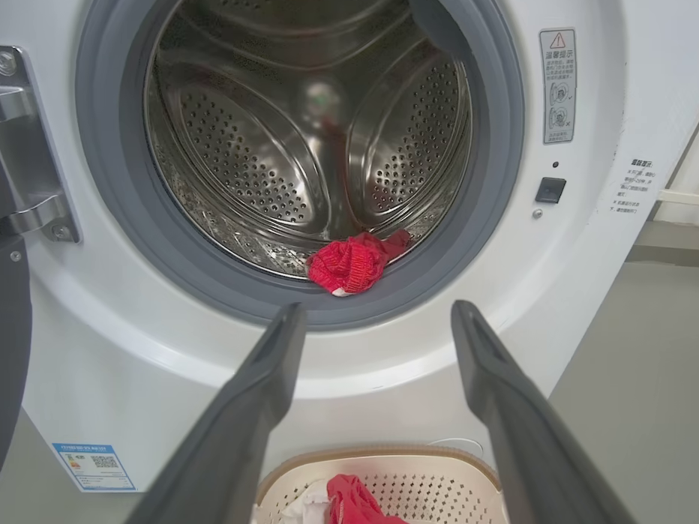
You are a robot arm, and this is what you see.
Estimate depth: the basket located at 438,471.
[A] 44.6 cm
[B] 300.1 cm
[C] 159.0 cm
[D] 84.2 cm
A

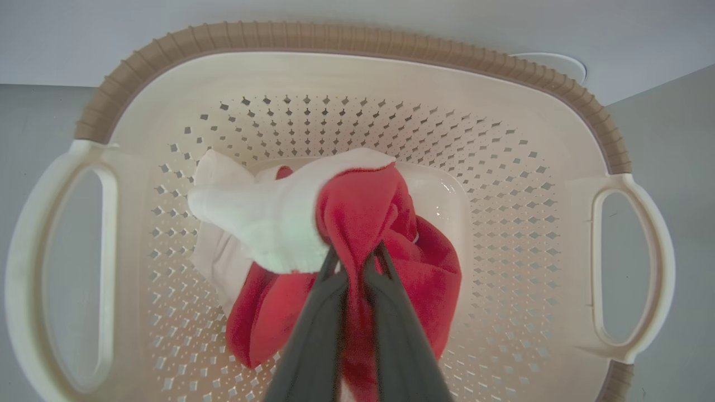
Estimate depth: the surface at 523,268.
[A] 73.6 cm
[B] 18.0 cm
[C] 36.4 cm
B

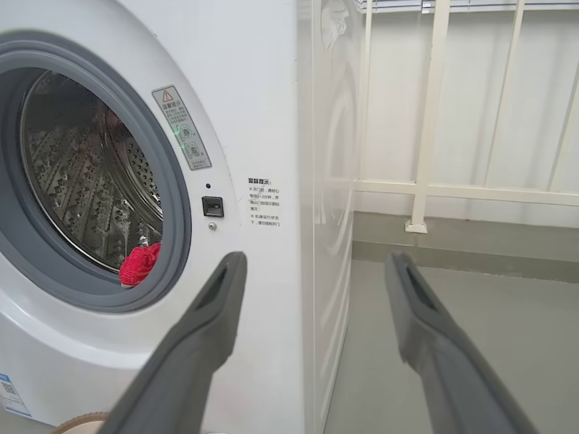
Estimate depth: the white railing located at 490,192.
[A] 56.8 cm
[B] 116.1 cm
B

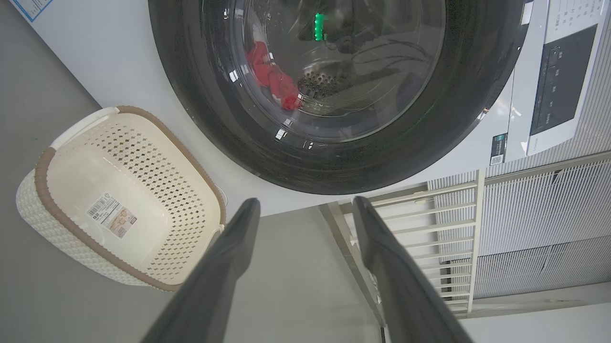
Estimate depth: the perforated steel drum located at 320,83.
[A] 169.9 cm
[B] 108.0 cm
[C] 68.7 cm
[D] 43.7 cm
D

